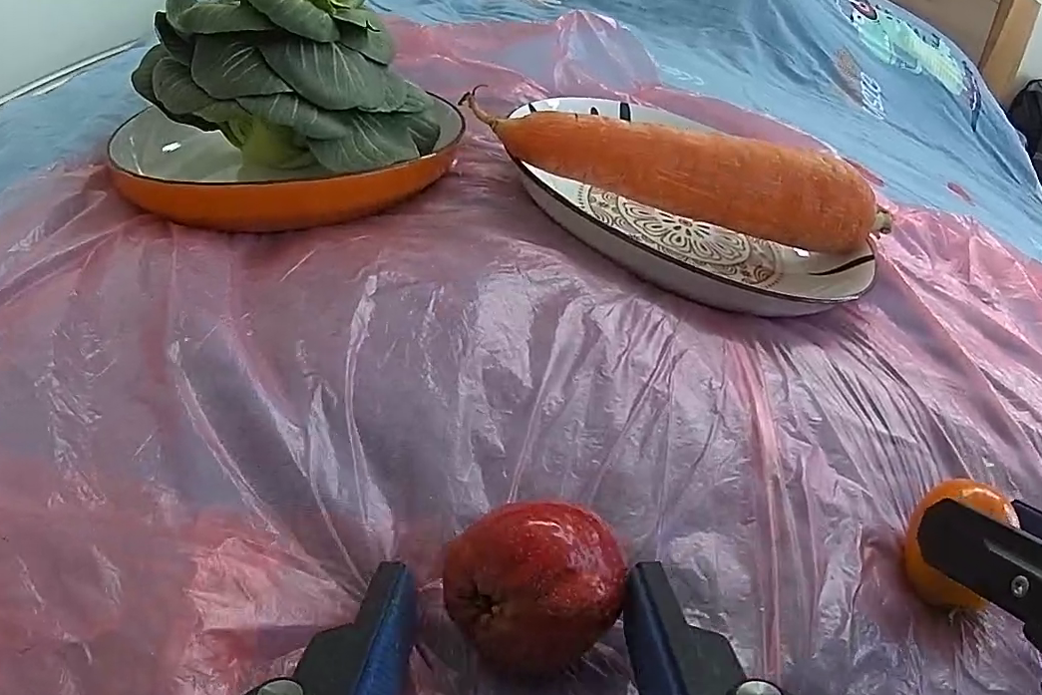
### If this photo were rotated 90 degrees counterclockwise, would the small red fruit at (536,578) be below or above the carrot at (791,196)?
Below.

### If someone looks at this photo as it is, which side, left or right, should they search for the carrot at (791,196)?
Right.

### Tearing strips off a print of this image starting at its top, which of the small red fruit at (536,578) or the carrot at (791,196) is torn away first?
The carrot.

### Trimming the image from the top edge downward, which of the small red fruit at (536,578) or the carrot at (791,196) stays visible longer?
The small red fruit.

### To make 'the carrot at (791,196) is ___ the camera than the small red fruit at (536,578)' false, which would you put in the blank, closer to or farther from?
Closer to.

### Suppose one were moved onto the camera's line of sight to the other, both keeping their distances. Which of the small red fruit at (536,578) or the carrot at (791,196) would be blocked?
The carrot.

